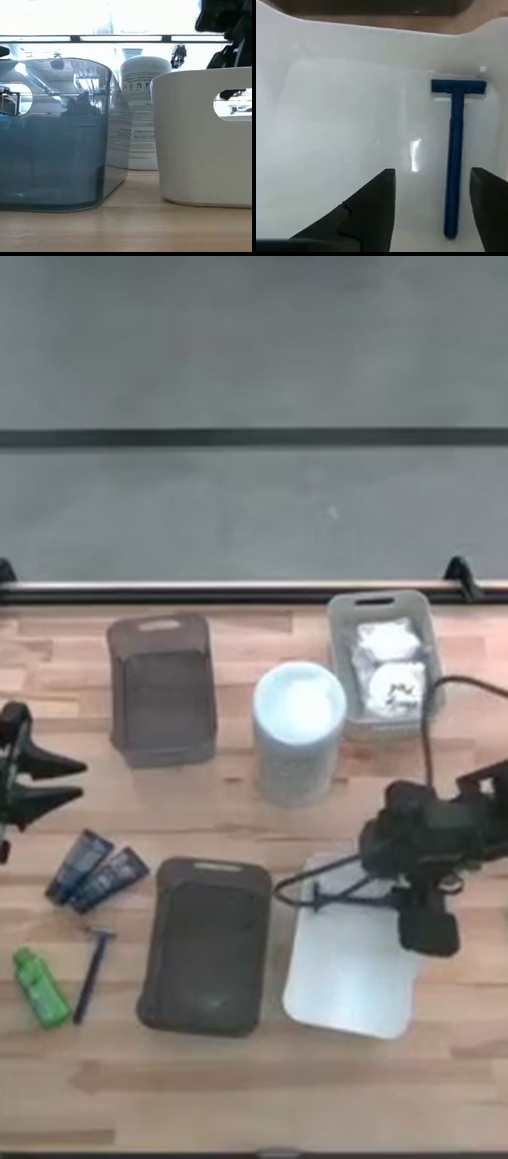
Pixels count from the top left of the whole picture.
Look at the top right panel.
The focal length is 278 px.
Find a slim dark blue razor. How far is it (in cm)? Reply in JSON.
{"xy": [455, 155], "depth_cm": 20.1}
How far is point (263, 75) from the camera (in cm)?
21.2
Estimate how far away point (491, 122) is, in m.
0.207
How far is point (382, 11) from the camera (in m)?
0.221
